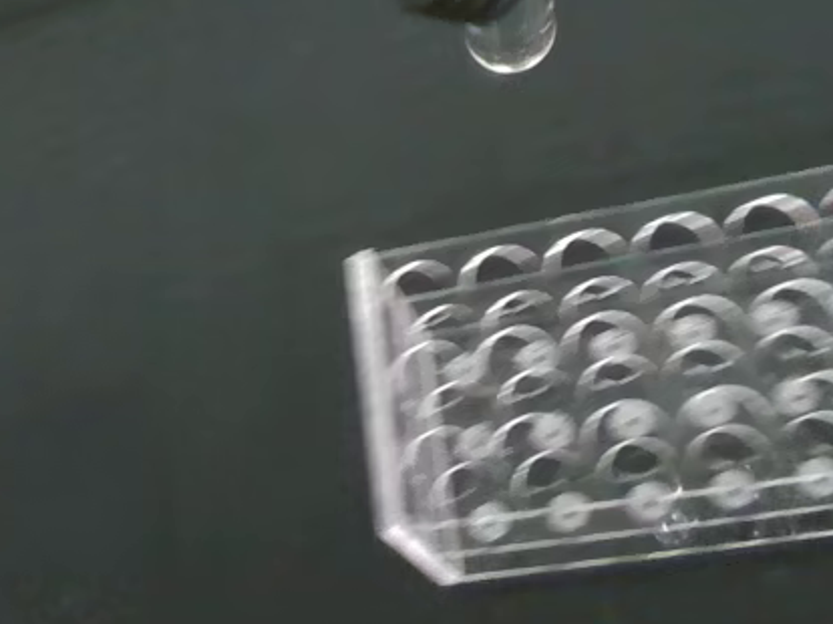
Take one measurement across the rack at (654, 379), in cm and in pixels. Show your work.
Physical size ≈ 10.9 cm
Opposite edges: (627, 209), (673, 556)
Size in the image = √((673 - 627)² + (556 - 209)²) = 350 px
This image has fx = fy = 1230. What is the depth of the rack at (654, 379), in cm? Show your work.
Depth = focal length · physical size / size in the image = 1230 · 10.9 / 350 = 38.3 cm
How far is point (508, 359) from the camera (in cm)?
39.5
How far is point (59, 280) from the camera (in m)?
0.470
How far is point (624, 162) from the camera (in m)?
0.417
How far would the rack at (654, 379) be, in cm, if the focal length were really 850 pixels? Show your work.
Depth = focal length · physical size / size in the image = 850 · 10.9 / 350 = 26.5 cm
